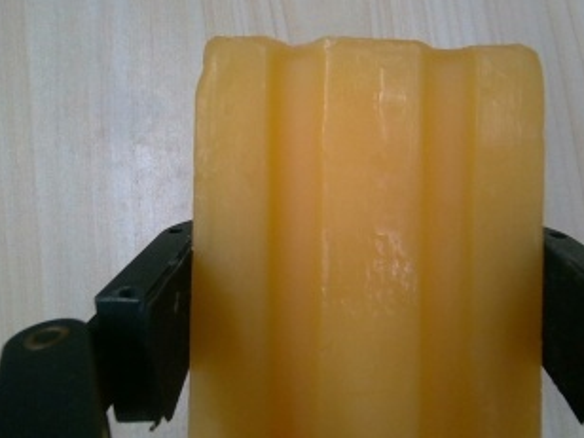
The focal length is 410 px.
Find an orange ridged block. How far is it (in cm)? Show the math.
Location: (366, 327)
Opposite edges: (194, 237), (541, 242)
Apparent size = √((541 − 194)² + (242 − 237)²) = 347 px
Physical size ≈ 6.6 cm
Distance from the camera = focal length × physical size ÷ apparent size = 410 × 6.6 ÷ 347 = 7.8 cm
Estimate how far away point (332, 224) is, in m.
0.077
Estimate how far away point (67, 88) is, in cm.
18.9
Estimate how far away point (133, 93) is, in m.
0.189
